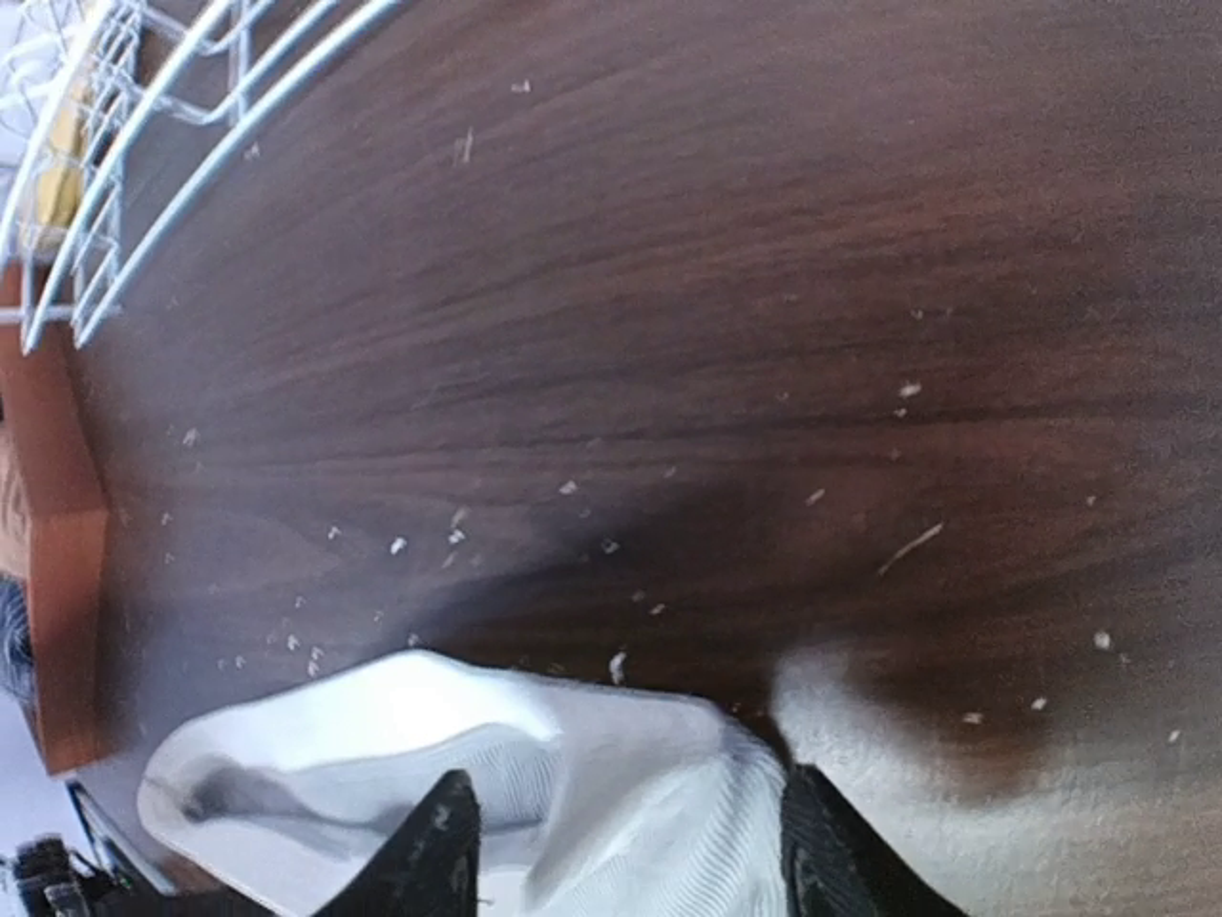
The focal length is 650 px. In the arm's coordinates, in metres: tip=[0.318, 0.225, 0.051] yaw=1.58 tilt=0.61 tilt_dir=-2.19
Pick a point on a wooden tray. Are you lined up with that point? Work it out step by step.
Wooden tray: at (65, 497)
Where the gripper would land if lowered straight down: (704, 728)
Gap right in the image ≈ -0.361 m
Gap up in the image ≈ 0.025 m
Image right, in the arm's axes = (cos(yaw), sin(yaw)) = (cos(1.58), sin(1.58)) = (-0.009, 1.000)
Image up, in the arm's axes = (-sin(yaw), cos(yaw)) = (-1.000, -0.009)
Move = gap right · image right + gap up · image up = -0.361 · (-0.009, 1.000) + 0.025 · (-1.000, -0.009) = (-0.022, -0.361) m
Target = tip + move = (0.318, 0.225) + (-0.022, -0.361) = (0.296, -0.136) m
Distance to move = √((-0.022)² + (-0.361)²) = 0.362 m
Lined up (within 0.02 m)? 0.362 ≥ 0.02, so no
